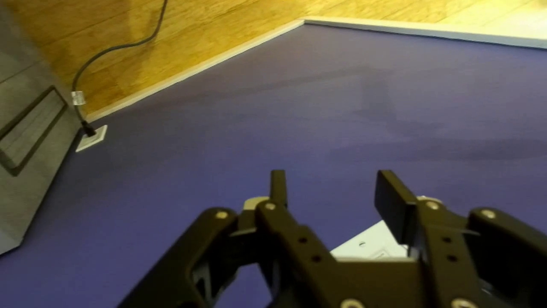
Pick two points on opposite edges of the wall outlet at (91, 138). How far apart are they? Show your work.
Real size ≈ 9.1 cm
Endpoints: (78, 145), (106, 131)
Size in the image = √((106 - 78)² + (145 - 131)²) = 31 px
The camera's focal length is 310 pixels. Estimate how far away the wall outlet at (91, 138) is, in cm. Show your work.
Distance = focal length · real size / size in the image = 310 · 9.1 / 31 = 91.0 cm
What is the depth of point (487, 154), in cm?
36.1
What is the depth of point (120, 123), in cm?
96.5
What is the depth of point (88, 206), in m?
0.59
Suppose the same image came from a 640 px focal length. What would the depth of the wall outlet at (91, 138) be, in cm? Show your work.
Distance = focal length · real size / size in the image = 640 · 9.1 / 31 = 187.9 cm
